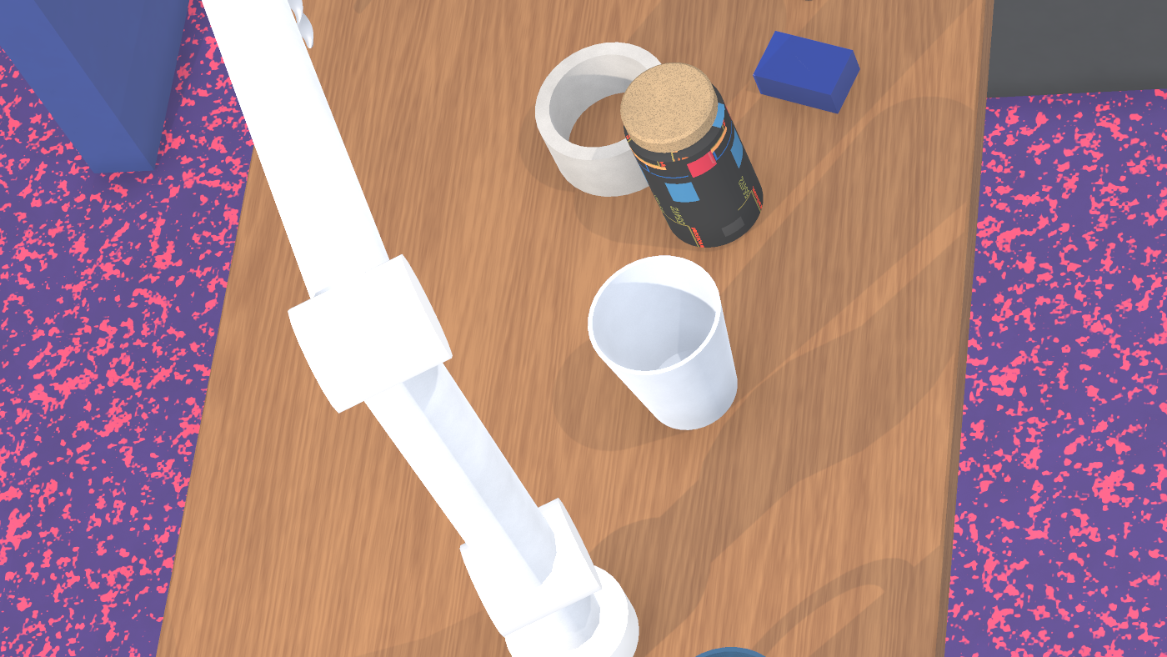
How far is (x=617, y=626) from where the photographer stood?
2.25m

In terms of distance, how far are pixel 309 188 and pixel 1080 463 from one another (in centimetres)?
144.4

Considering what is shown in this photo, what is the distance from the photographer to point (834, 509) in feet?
7.52

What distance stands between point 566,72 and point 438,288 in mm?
174

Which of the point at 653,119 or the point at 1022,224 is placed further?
the point at 1022,224

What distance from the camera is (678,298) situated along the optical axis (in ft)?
7.66

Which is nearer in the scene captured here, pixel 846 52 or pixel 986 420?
pixel 846 52

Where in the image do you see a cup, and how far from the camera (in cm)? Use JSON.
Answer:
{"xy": [663, 333], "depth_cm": 236.2}

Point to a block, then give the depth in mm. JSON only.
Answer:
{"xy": [806, 72], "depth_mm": 2439}

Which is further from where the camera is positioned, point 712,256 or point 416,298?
point 712,256

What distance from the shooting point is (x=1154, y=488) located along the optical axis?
3.23 m

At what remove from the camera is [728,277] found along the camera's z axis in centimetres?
240.3

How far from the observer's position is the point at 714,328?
89.24 inches

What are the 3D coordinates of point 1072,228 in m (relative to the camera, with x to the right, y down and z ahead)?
(0.467, -0.095, 3.391)

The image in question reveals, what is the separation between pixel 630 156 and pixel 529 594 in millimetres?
379

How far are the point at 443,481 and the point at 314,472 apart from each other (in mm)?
398

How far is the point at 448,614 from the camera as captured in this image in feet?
7.65

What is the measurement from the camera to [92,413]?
360.1cm

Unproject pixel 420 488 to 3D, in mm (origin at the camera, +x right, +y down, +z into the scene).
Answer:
(-110, 108, 2387)
